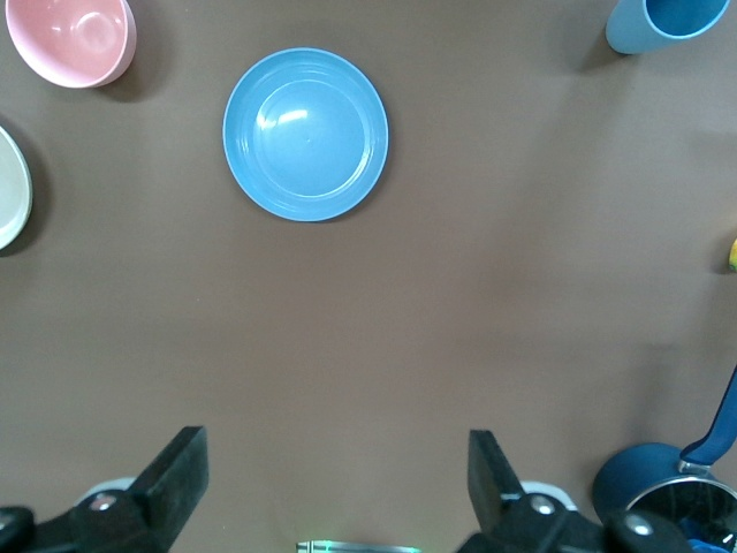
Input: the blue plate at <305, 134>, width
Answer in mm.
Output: ~201 millimetres
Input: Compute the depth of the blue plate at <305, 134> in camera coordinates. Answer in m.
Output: ~0.547 metres
